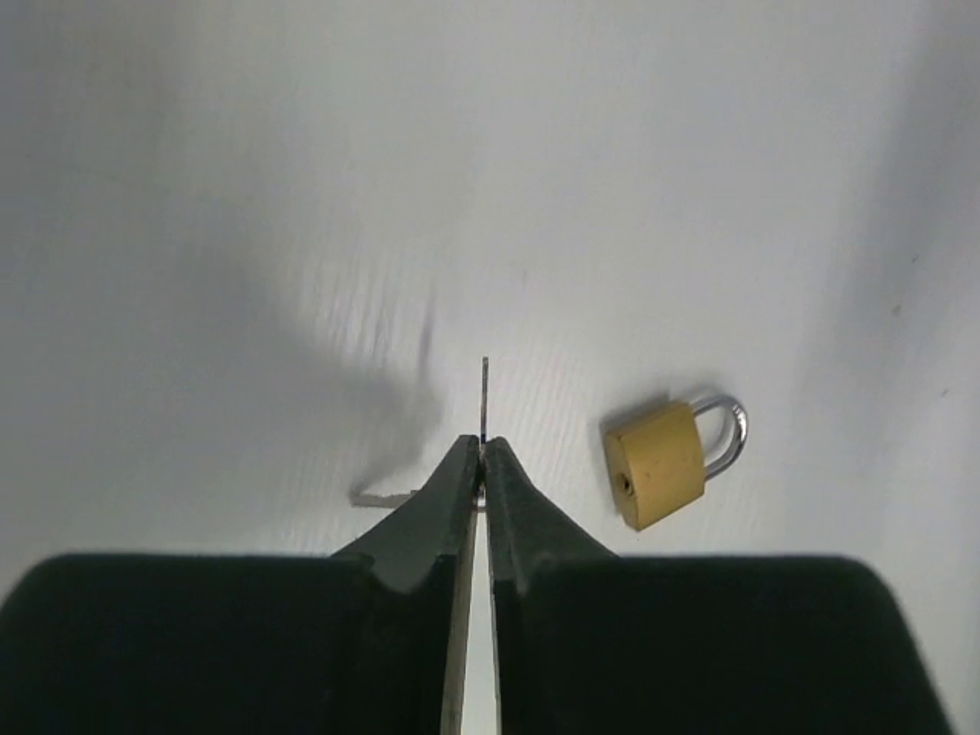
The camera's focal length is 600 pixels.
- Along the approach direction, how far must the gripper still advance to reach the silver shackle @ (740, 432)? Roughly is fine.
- I'd say 5 cm.
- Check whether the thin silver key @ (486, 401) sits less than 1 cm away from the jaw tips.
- No.
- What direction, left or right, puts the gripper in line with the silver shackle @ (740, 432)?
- I'm going with right.
